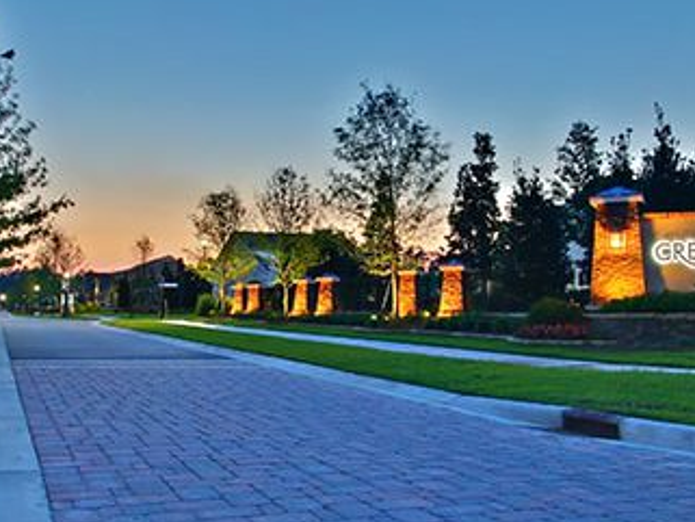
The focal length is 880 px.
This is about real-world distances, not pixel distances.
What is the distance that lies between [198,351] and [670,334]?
12.4 meters

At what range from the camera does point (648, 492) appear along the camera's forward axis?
6.14 m

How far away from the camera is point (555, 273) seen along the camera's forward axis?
1756 inches

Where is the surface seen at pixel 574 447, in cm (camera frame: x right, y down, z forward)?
(208, 171, 808)

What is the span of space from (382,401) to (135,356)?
9117 millimetres

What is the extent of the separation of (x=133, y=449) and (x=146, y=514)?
2.35m

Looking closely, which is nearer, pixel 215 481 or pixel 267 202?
pixel 215 481

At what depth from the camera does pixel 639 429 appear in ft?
28.0

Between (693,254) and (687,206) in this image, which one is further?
(687,206)

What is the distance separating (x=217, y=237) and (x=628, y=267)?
33.9 metres

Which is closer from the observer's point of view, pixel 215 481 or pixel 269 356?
pixel 215 481

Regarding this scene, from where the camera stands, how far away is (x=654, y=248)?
27.9m

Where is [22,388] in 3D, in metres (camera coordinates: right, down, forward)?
(-4.65, 1.83, 12.53)

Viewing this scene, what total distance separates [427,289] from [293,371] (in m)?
28.5

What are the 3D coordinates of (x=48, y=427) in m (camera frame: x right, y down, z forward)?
(-3.05, 1.70, 8.94)

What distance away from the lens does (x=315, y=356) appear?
1800 centimetres

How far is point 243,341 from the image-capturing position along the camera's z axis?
24905 millimetres

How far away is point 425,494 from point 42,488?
8.75ft

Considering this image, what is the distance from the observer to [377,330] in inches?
1282

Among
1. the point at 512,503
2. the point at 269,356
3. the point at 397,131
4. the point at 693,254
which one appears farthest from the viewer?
the point at 397,131

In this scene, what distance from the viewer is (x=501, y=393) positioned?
11.1 meters

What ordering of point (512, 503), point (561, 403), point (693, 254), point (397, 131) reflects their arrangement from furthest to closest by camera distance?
point (397, 131)
point (693, 254)
point (561, 403)
point (512, 503)

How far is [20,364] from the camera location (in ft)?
54.5
